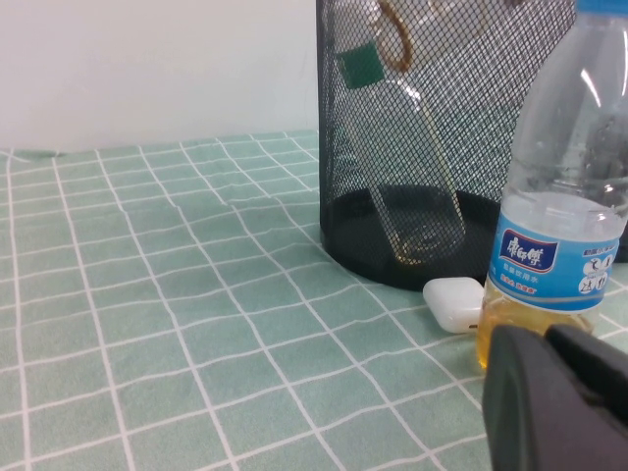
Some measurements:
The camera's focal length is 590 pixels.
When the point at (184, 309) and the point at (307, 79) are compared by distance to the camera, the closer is the point at (184, 309).
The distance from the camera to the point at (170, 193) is 60.8cm.
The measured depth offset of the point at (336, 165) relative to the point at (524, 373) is 38.9cm.
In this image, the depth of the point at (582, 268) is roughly 30.9cm.
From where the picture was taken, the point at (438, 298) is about 41.2cm away.
